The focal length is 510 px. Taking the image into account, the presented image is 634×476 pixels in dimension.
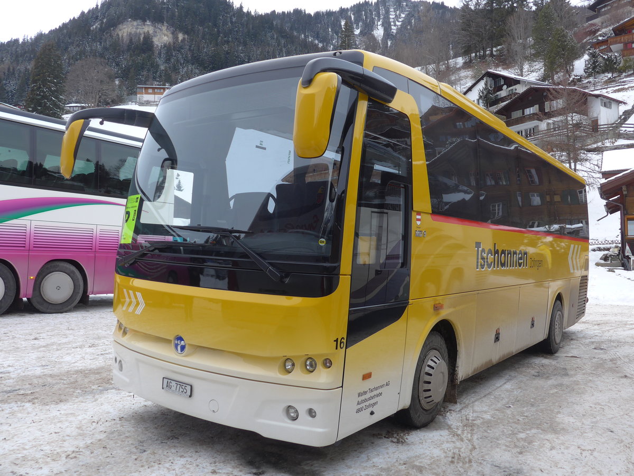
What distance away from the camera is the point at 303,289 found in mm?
3354

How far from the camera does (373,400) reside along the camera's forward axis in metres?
3.77

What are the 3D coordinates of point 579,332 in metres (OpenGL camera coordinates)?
(5.42, -1.95, -10.58)

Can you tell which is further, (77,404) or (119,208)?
(119,208)

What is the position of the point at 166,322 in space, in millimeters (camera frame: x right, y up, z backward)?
(-1133, -639, -3867)

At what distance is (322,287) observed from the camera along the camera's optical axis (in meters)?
3.34

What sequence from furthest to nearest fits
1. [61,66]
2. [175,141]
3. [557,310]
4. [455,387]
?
[61,66], [557,310], [455,387], [175,141]

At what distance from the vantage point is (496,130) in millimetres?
6336

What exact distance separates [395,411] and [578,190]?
26.3ft

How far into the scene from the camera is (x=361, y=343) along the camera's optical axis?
3.61 meters

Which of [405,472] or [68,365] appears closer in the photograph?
[405,472]

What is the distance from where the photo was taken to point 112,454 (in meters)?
3.73

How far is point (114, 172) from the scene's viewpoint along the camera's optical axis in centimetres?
1170

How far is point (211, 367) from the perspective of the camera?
3574mm

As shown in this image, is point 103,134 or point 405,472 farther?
point 103,134

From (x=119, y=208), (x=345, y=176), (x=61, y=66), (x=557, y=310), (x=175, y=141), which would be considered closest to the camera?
(x=345, y=176)

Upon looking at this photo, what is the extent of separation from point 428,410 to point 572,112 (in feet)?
174

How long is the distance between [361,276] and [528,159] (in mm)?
4798

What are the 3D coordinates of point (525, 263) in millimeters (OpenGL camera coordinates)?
(2799, -337, -6891)

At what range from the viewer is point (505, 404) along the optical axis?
552cm

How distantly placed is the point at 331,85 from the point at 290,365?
180 cm

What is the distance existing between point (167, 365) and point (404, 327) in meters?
1.86

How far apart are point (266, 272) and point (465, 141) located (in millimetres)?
3016
